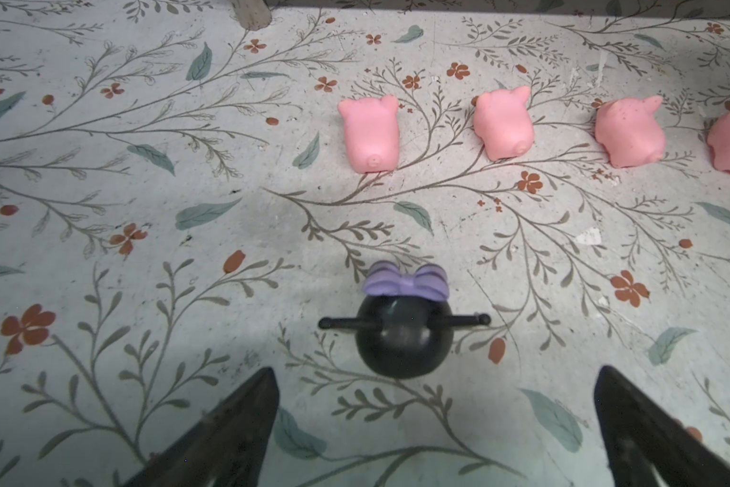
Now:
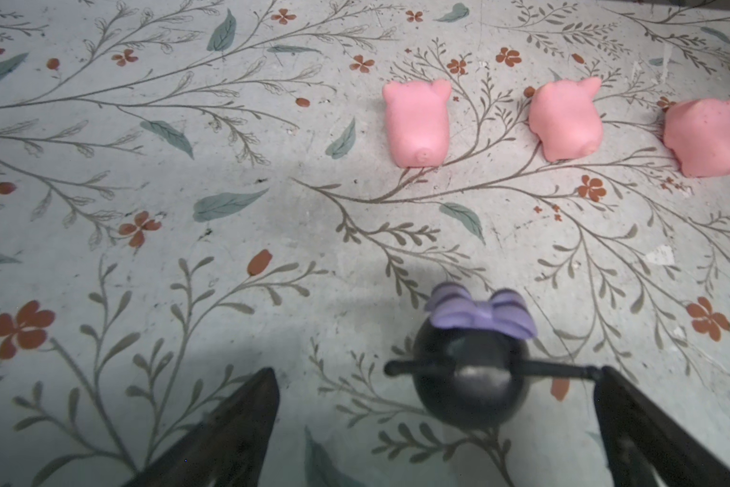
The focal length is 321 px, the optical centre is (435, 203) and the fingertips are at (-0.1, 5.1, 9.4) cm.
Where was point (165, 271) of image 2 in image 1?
[151, 273]
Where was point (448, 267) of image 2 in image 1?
[400, 257]
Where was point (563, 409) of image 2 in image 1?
[499, 371]
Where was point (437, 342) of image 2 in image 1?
[371, 308]
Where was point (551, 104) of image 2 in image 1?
[487, 111]
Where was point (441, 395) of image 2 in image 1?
[374, 350]
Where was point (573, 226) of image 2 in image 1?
[512, 216]
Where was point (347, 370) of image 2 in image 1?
[310, 347]
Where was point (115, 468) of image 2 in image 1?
[111, 439]
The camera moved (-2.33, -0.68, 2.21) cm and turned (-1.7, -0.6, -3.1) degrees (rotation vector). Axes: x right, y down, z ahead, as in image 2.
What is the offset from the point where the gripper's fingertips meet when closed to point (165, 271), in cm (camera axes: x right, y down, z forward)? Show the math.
In image 1: (151, 273)
Lens distortion: small
Corrected for the turn = (151, 273) rotated by (1.7, 0.6, 3.1) degrees = (155, 247)
Disparity in y = 247 − 271 = -24 px
Pixels from centre = 247 − 203 = 44 px
Depth = (focal length × move down − pixels from centre × move ahead) ÷ disparity = (321 × (-0.68) − 44 × 2.21) ÷ (-24) = (-218.28 − 97.24) ÷ (-24) = -315.52 ÷ (-24) = 13.1 cm
Right of the camera ≈ -11.0 cm
Down from the camera ≈ 2.6 cm
From the fingertips = (right, down, depth) − fingertips = (-11.0, 2.6, 13.1) − (-0.1, 5.1, 9.4) = (-10.9, -2.5, 3.7) cm
Would closing now pinch that exact spot? no
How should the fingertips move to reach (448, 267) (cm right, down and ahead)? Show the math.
In image 1: (400, 257)
Lens distortion: small
Corrected for the turn = (400, 257) rotated by (1.7, 0.6, 3.1) degrees = (401, 245)
Disparity in x = 401 − 448 = -47 px
Pixels from centre = 401 − 435 = -34 px
Depth = (focal length × move right − pixels from centre × move ahead) ÷ disparity = (321 × (-2.33) − (-34) × 2.21) ÷ (-47) = (-747.93 − (-75.14)) ÷ (-47) = -672.79 ÷ (-47) = 14.3 cm
Right of the camera ≈ 0.6 cm
Down from the camera ≈ 2.7 cm
From the fingertips = (right, down, depth) − fingertips = (0.6, 2.7, 14.3) − (-0.1, 5.1, 9.4) = (0.7, -2.4, 4.9) cm
Would closing now pinch that exact spot? no
